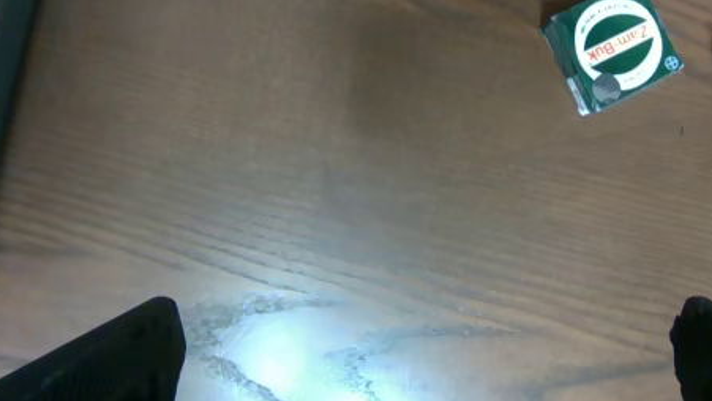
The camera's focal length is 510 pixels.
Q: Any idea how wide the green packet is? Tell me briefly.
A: Looks like 2.6in.
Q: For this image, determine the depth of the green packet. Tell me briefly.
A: Maybe 12.0in.
